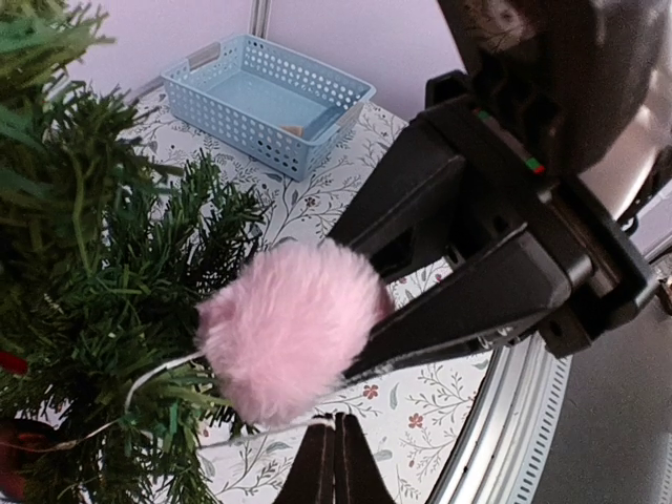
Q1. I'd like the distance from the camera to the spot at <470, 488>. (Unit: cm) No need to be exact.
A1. 33

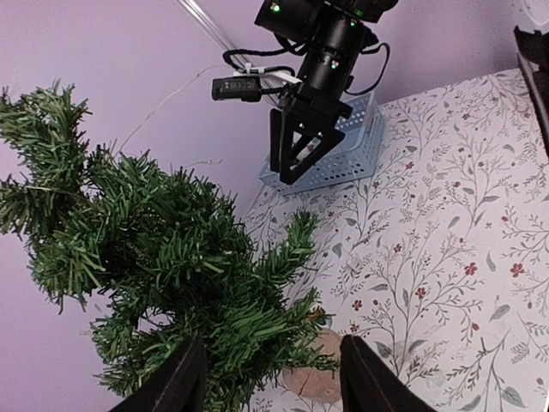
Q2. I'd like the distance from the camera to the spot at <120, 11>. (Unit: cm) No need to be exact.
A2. 61

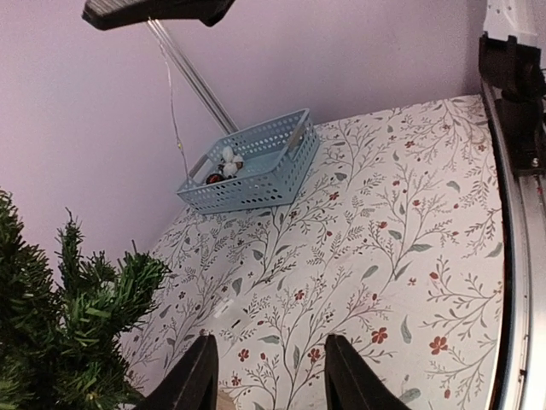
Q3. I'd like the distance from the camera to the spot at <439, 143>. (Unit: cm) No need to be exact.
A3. 41

